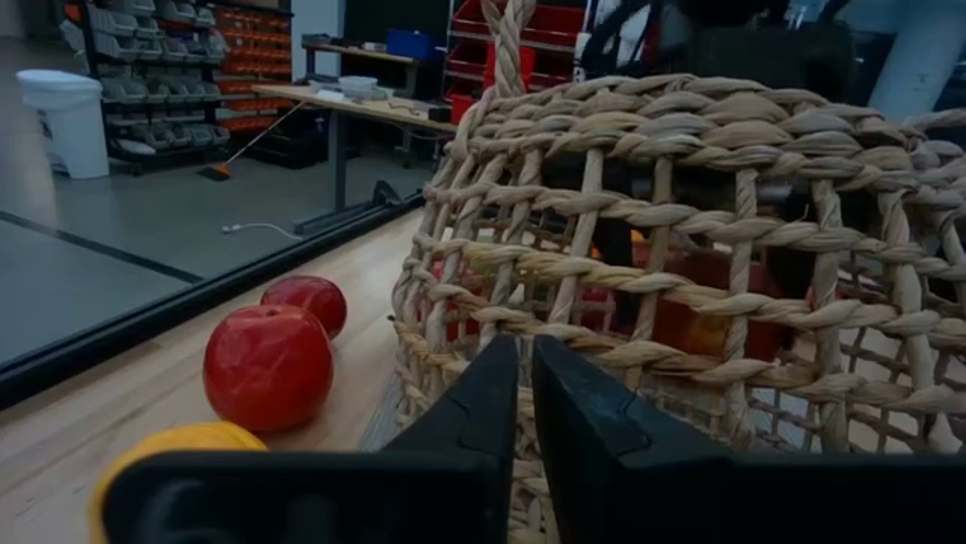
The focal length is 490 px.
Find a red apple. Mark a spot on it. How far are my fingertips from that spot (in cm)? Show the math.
Where the fingertips would meet: pixel (532, 360), depth ≈ 11.0 cm
Red apple: pixel (266, 354), depth ≈ 28.4 cm
Forward = object depth - fingertip depth = 28.4 - 11.0 = 17.4 cm
Right of the fingertips ≈ -13.9 cm
Down from the fingertips ≈ 2.7 cm
Distance = √(forward² + right² + down²) = √(17.4² + (-13.9)² + 2.7²) = 22.4 cm
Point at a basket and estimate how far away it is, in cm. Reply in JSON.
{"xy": [809, 148], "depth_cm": 13.1}
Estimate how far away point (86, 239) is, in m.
2.160
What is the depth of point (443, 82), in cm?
382.4
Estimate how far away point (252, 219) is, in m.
2.702
